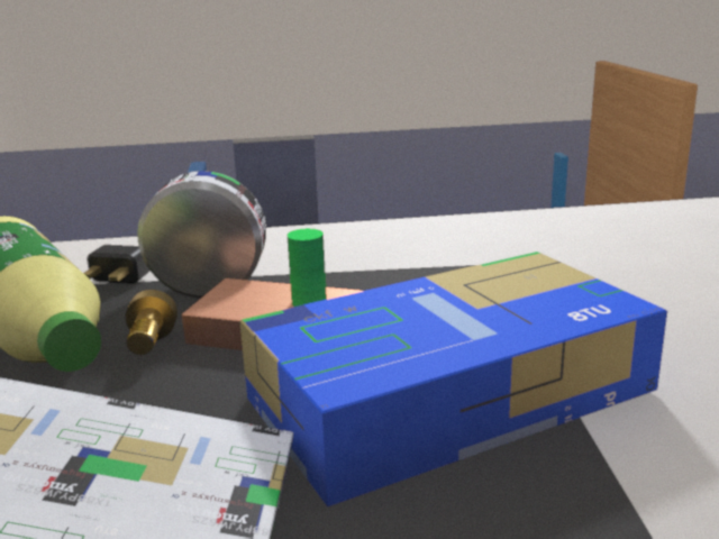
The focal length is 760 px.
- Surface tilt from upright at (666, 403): 90 deg
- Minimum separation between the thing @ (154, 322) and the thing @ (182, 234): 47 millimeters
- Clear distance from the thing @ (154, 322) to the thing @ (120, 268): 72 millimeters
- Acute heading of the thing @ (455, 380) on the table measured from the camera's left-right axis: 27 deg
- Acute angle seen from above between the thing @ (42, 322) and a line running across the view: 55 deg
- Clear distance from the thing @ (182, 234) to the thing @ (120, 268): 18 millimeters
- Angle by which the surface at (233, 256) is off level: 90 deg
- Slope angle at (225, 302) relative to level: 0 deg
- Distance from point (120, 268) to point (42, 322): 149 millimeters
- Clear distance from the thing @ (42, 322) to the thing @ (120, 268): 18 millimeters
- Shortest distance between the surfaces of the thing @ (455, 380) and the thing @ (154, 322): 71 millimeters
